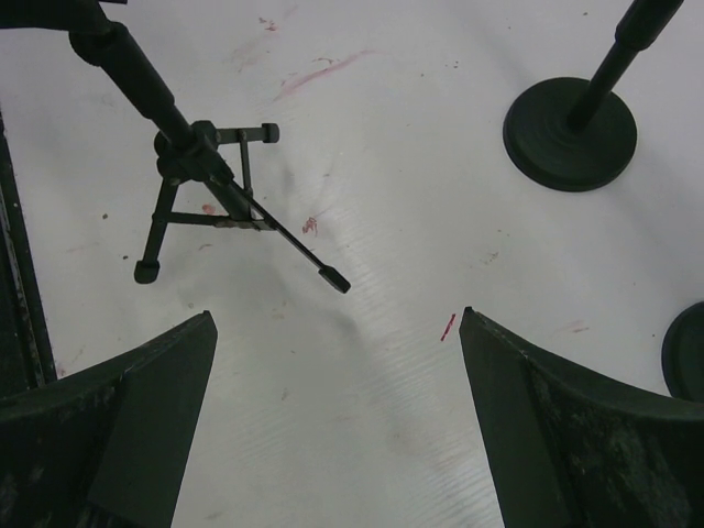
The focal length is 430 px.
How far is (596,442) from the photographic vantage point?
0.067m

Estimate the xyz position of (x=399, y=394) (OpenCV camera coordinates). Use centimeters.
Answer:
(3.3, 9.5, 32.0)

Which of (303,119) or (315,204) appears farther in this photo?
(303,119)

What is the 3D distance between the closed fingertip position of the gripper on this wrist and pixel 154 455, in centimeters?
6.8

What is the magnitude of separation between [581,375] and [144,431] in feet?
0.318

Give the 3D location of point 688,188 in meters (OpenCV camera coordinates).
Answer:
(0.280, -0.065, 0.358)

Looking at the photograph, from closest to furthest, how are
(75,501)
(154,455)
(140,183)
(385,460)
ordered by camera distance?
1. (75,501)
2. (154,455)
3. (385,460)
4. (140,183)

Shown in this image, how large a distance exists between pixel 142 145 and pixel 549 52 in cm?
39.9

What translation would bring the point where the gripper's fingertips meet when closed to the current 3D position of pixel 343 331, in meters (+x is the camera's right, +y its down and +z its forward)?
(-0.003, 0.031, 0.188)

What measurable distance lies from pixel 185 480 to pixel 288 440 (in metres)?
0.079

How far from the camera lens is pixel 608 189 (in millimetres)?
362

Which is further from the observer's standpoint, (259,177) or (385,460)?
(259,177)

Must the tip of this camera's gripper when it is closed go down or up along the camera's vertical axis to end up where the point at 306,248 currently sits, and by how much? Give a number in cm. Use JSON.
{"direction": "up", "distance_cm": 3.5}

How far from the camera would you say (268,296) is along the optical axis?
350 mm

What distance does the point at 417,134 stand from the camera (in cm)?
39.0

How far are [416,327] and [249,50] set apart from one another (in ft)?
1.062

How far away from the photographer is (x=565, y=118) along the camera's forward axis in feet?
1.203

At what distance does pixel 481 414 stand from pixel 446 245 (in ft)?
0.781

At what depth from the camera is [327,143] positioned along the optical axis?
0.393 m

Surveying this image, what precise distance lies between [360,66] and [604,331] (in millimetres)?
320

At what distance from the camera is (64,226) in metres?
0.382

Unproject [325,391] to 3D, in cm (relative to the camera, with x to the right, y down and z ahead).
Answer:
(-2.2, 9.3, 32.3)

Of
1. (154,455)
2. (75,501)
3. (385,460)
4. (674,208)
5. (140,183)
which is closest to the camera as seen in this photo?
(75,501)

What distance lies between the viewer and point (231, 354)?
33.6 cm

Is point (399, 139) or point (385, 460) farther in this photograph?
point (399, 139)

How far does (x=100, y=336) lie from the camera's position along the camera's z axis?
1.140 feet

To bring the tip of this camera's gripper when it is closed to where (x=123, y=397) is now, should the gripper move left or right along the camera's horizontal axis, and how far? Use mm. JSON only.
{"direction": "left", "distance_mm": 42}
